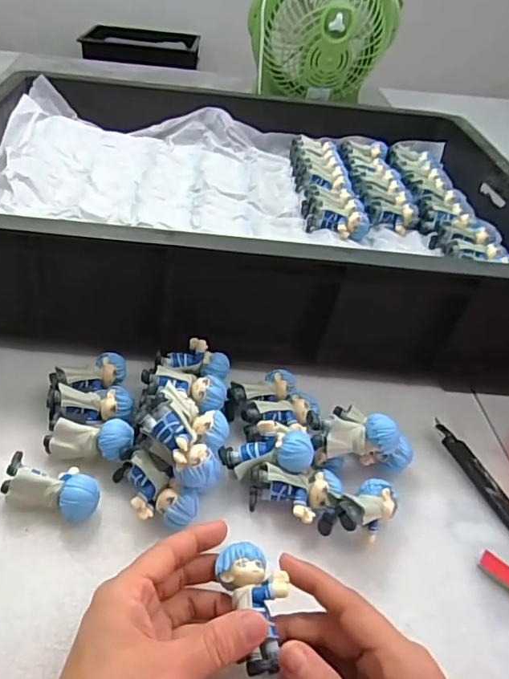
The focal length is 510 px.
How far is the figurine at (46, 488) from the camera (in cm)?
33.8
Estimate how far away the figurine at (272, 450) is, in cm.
35.7
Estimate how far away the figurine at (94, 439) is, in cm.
36.0
